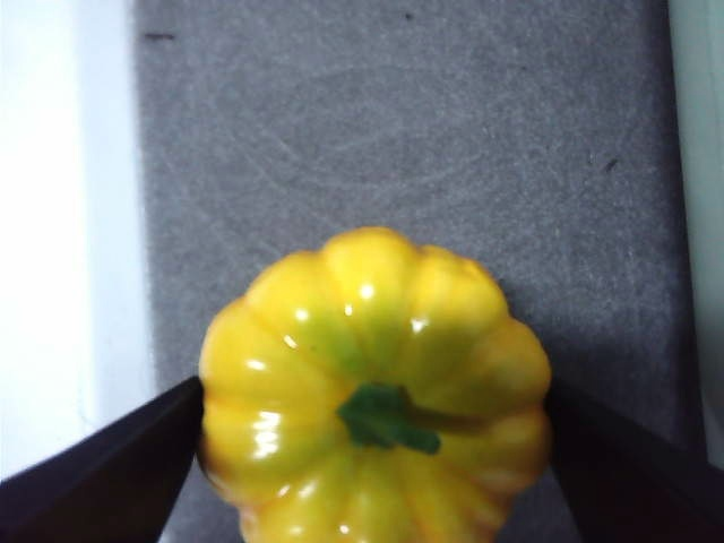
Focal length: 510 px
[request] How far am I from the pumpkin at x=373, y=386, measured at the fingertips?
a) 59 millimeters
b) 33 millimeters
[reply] b)
